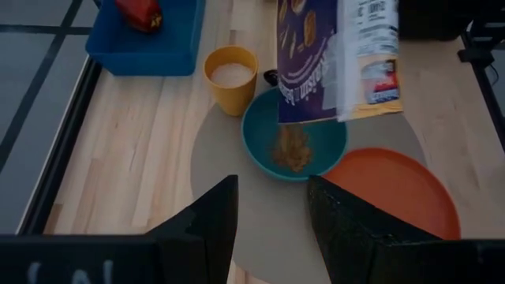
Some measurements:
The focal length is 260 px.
Horizontally in the photo, is the path from the teal bowl at x=327, y=132 to the cup to the right or to the left? -> left
Is the width of the cup shorter than 1 inch? Yes or no? -> No.
